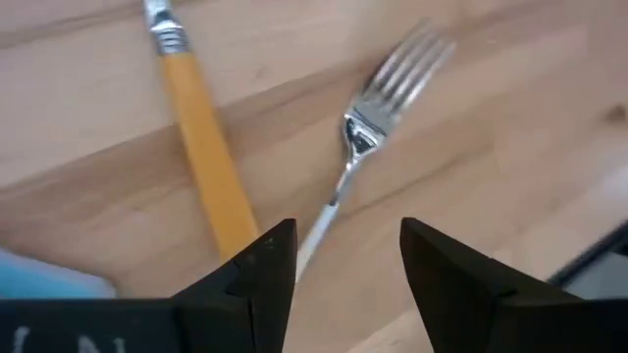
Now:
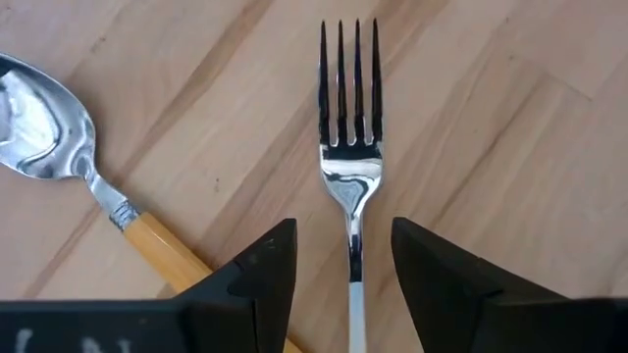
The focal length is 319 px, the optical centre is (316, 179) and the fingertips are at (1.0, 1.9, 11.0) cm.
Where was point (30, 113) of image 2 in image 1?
out of view
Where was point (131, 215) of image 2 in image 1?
[179, 46]
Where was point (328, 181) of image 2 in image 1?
[345, 124]
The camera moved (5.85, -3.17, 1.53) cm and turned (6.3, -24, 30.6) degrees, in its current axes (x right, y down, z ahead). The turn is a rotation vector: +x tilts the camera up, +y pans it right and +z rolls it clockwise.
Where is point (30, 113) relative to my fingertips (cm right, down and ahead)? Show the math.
In image 1: out of view, so can't triangulate
Depth by eye ~ 12.9 cm
Right of the camera = (x - centre x) * depth / focal length = (30 - 316) * 12.9 / 319 = -11.6 cm
Down from the camera = (y - centre y) * depth / focal length = (113 - 179) * 12.9 / 319 = -2.7 cm
From the fingertips = (right, down, depth) - fingertips = (-11.6, -2.7, 12.9) - (1.0, 1.9, 11.0) = (-12.6, -4.6, 1.9) cm
Between the fingers? no
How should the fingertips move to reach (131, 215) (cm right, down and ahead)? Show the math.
In image 1: (179, 46)
Lens distortion: small
Corrected for the turn = (179, 46) rotated by (-6.3, 24, -30.6) degrees = (284, 140)
Parallax in x = 284 - 131 = 153 px
Pixels from centre = 284 - 316 = -32 px
Depth = (focal length * move right - pixels from centre * move ahead) / parallax = (319 * 5.85 - (-32) * 1.53) / 153 = (1866.15 - (-48.96)) / 153 = 1915.11 / 153 = 12.5 cm
Right of the camera = (x - centre x) * depth / focal length = (131 - 316) * 12.5 / 319 = -7.2 cm
Down from the camera = (y - centre y) * depth / focal length = (215 - 179) * 12.5 / 319 = 1.4 cm
From the fingertips = (right, down, depth) - fingertips = (-7.2, 1.4, 12.5) - (1.0, 1.9, 11.0) = (-8.2, -0.5, 1.5) cm
Between the fingers? no
